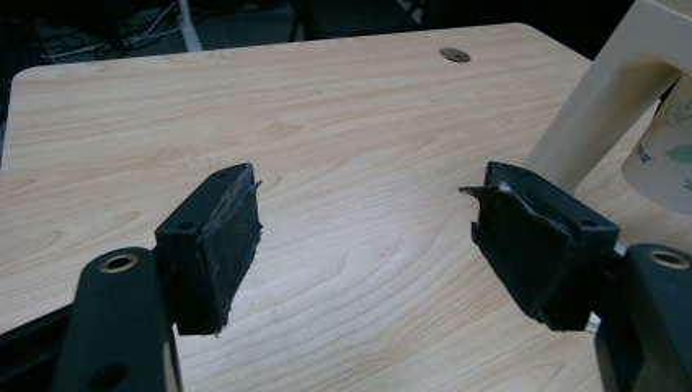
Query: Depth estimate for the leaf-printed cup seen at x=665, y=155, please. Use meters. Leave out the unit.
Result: 0.196
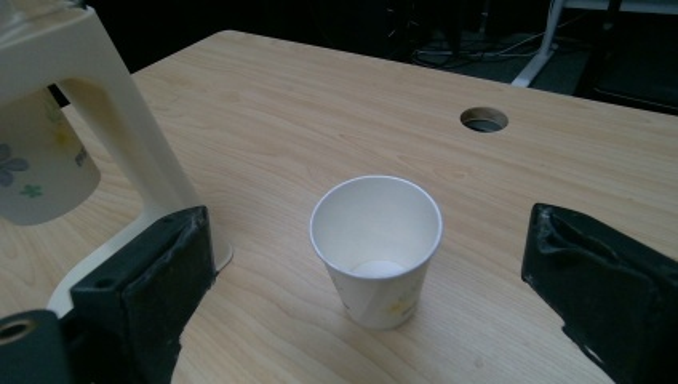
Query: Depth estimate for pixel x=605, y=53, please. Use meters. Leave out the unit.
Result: 0.885
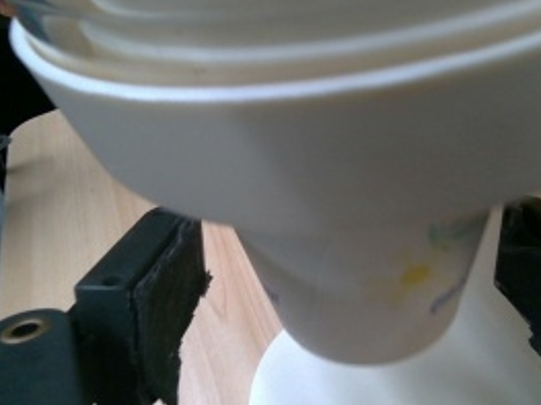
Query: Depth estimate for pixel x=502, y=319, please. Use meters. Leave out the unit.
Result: 0.189
